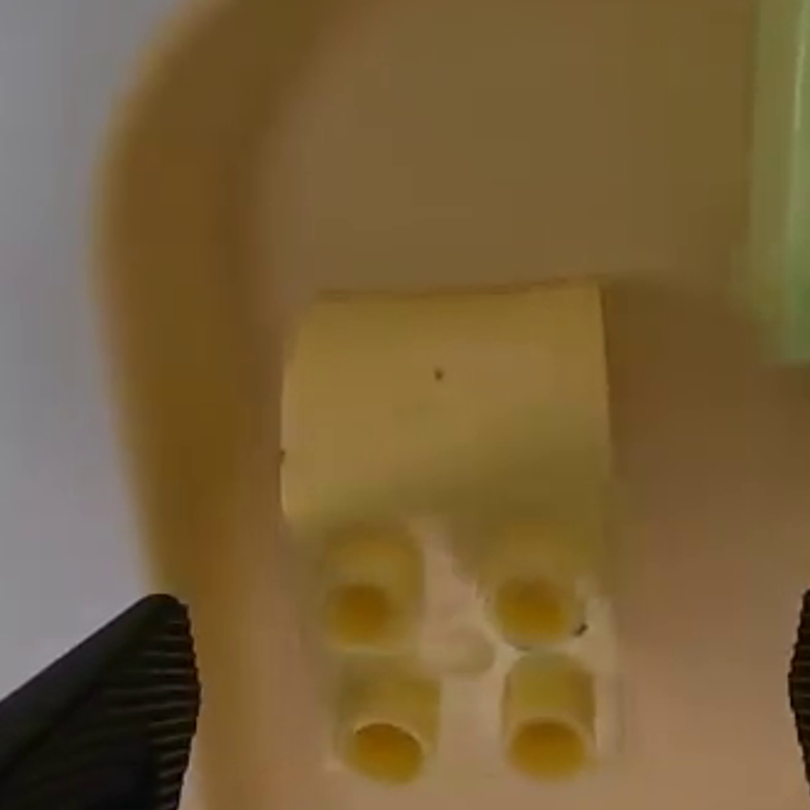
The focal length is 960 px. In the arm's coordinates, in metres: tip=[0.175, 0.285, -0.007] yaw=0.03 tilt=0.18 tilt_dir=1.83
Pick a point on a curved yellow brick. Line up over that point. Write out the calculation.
Curved yellow brick: at (445, 406)
Spot straight below the gripper: (497, 641)
Error right in the picture ≈ -0.005 m
Error up in the picture ≈ 0.024 m
Picture right, in the arm's axes = (cos(yaw), sin(yaw)) = (cos(0.03), sin(0.03)) = (1.000, 0.030)
Picture up, in the arm's axes = (-sin(yaw), cos(yaw)) = (-0.030, 1.000)
Move = error right · picture right + error up · picture up = -0.005 · (1.000, 0.030) + 0.024 · (-0.030, 1.000) = (-0.006, 0.024) m
Goal = tip + move = (0.175, 0.285) + (-0.006, 0.024) = (0.169, 0.309) m
Distance to move = √((-0.006)² + 0.024²) = 0.025 m
Lined up before moving (within 0.02 m)? 0.025 ≥ 0.02, so no
